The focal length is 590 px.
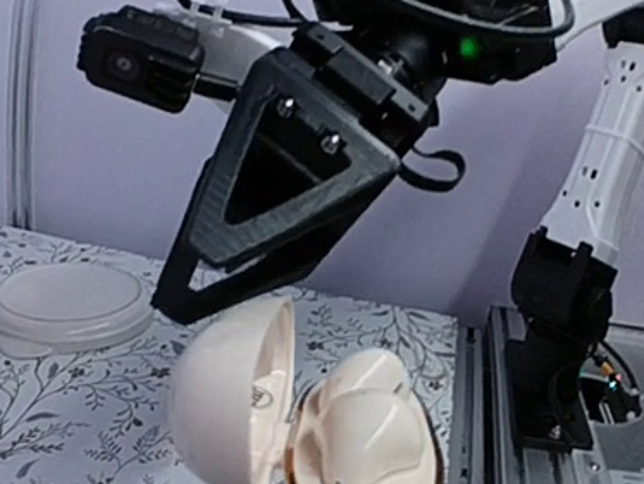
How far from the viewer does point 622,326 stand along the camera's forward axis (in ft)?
2.294

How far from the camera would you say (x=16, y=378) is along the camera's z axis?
456 millimetres

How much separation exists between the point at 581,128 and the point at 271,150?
0.574 m

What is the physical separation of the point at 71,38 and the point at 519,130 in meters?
0.648

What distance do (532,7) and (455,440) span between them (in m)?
0.336

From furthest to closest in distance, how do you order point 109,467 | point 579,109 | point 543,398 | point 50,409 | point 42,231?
1. point 42,231
2. point 579,109
3. point 543,398
4. point 50,409
5. point 109,467

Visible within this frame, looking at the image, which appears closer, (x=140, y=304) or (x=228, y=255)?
(x=228, y=255)

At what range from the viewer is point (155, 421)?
1.418 ft

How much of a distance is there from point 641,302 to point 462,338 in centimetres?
25.4

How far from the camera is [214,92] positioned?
0.251 meters

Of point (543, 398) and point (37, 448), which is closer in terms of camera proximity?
point (37, 448)

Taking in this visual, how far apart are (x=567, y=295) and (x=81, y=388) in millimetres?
413

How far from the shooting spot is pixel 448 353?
60.1 centimetres

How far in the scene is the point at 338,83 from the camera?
8.44 inches

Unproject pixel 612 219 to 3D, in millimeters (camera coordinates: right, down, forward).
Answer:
(244, -18, 453)

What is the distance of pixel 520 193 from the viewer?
2.306 ft

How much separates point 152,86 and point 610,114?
0.382 m

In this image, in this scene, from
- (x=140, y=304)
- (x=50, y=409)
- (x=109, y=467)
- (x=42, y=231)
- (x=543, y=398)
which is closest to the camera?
(x=109, y=467)

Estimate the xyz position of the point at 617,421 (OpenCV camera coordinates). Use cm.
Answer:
(27.1, 16.8, 47.9)

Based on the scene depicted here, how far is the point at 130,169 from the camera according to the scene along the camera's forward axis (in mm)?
817

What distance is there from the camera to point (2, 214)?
85.5 cm

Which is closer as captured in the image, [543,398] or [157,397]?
[157,397]

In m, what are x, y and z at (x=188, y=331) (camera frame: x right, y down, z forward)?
(-0.137, 0.091, 0.587)
